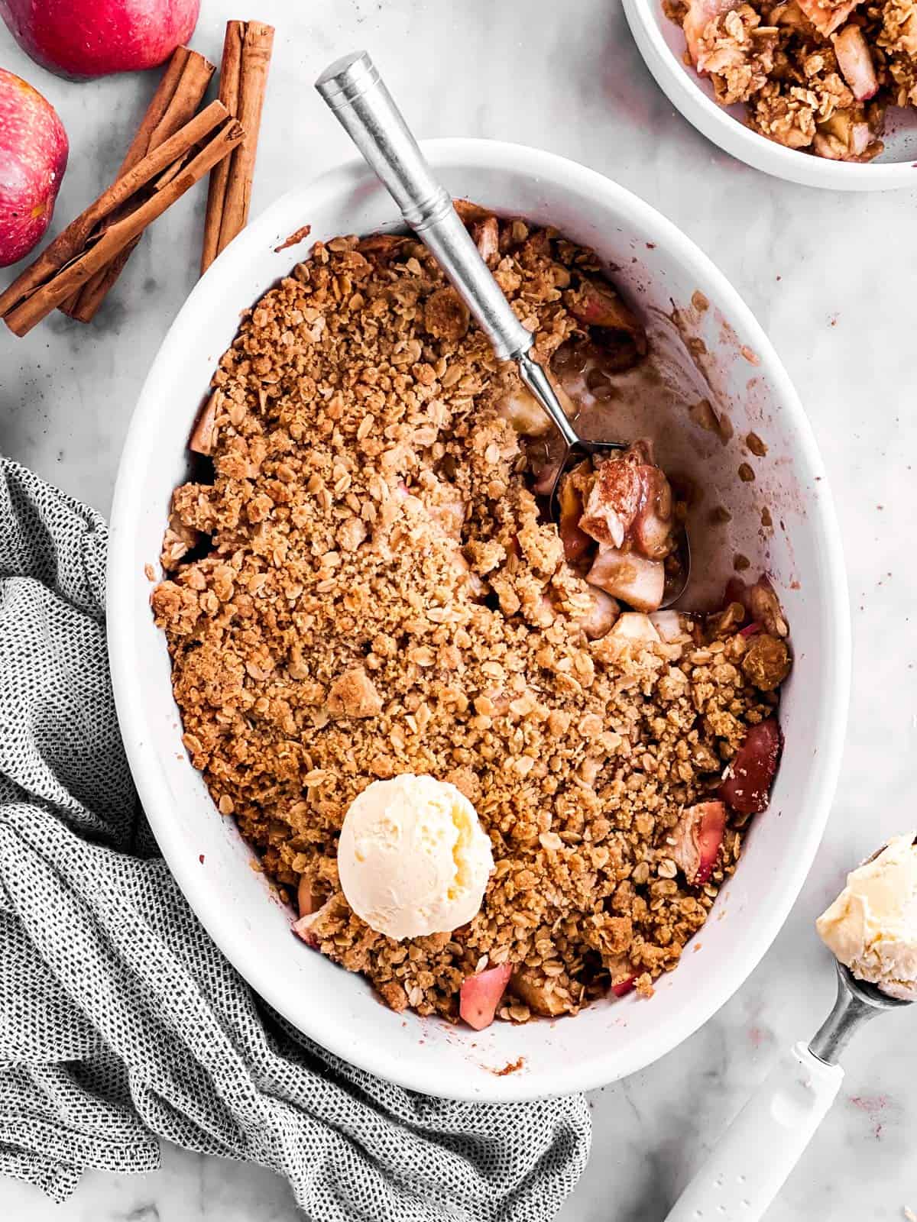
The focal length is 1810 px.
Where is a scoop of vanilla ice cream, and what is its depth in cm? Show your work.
Location: (413, 857)
Opposite edges: (395, 776), (431, 932)
Apparent size = sqrt((431 - 395)^2 + (932 - 776)^2) = 160 px
True size: about 4.8 cm
Distance = focal length * true size / apparent size = 1810 * 4.8 / 160 = 54.3 cm
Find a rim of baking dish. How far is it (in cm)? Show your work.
Location: (144, 725)
Opposite edges: (444, 146), (510, 1099)
Apparent size = sqrt((510 - 444)^2 + (1099 - 146)^2) = 955 px
True size: about 28.4 cm
Distance = focal length * true size / apparent size = 1810 * 28.4 / 955 = 53.8 cm
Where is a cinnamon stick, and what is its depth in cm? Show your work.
Location: (146, 140)
Opposite edges: (79, 321), (195, 52)
Apparent size = sqrt((195 - 79)^2 + (321 - 52)^2) = 293 px
True size: about 9.8 cm
Distance = focal length * true size / apparent size = 1810 * 9.8 / 293 = 60.5 cm
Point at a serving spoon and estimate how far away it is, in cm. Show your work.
Location: (452, 247)
Opposite edges: (335, 61), (672, 599)
Apparent size = sqrt((672 - 335)^2 + (599 - 61)^2) = 635 px
True size: about 18.7 cm
Distance = focal length * true size / apparent size = 1810 * 18.7 / 635 = 53.3 cm
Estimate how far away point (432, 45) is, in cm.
61.3
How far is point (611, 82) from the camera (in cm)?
61.2
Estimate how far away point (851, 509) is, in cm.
62.5
